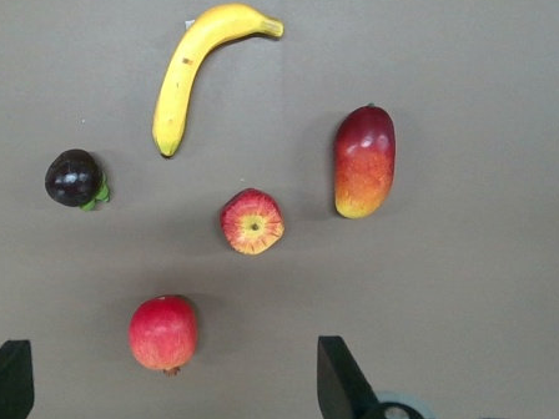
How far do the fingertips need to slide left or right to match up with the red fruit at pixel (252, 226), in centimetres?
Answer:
5.5 to the right
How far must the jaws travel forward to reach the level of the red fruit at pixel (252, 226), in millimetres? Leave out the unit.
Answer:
331
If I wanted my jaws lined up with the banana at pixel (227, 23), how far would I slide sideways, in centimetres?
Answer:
3.0 to the right
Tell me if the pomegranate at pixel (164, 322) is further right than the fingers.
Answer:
No.
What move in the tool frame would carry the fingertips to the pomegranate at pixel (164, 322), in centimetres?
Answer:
3.8 to the left, then 13.4 down, then 34.0 forward
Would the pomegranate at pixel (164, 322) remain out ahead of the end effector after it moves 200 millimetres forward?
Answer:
Yes.
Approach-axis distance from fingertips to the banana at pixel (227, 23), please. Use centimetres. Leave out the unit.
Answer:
35.5
